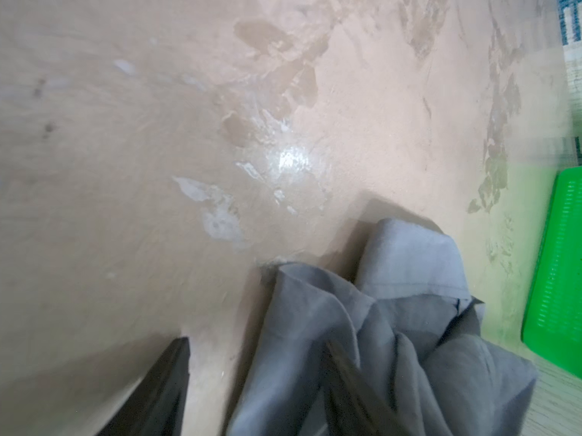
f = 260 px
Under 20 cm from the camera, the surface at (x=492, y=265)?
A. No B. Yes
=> A.
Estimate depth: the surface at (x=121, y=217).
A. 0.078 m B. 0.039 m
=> A.
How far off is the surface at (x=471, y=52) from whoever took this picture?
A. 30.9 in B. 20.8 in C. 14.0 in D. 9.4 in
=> D.
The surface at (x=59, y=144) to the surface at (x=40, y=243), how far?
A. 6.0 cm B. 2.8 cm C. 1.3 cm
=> B.
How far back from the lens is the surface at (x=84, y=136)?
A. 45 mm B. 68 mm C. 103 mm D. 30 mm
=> B.
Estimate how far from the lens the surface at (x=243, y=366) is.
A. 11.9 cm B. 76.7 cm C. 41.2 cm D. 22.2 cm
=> A.
